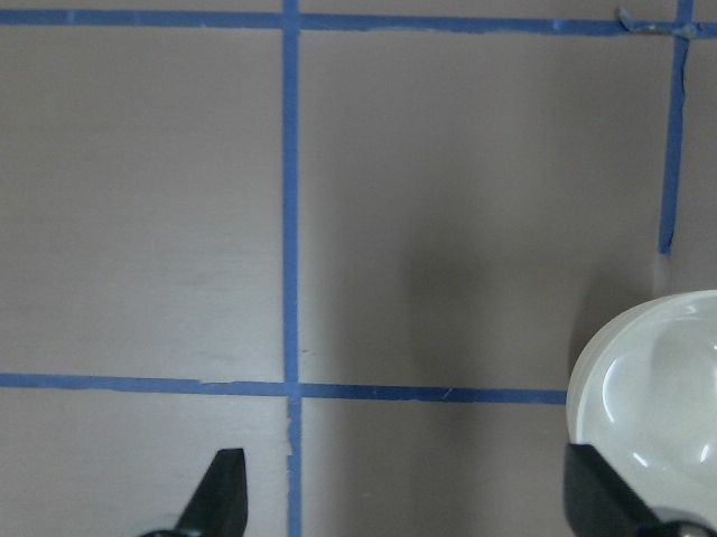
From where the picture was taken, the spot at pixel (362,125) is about 15.6 in away.
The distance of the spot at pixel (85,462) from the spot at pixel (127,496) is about 1.8 in.
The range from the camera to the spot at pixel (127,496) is 17.5 in.
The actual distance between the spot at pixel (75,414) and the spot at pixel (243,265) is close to 7.6 in.
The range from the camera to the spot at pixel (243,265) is 16.3 in.
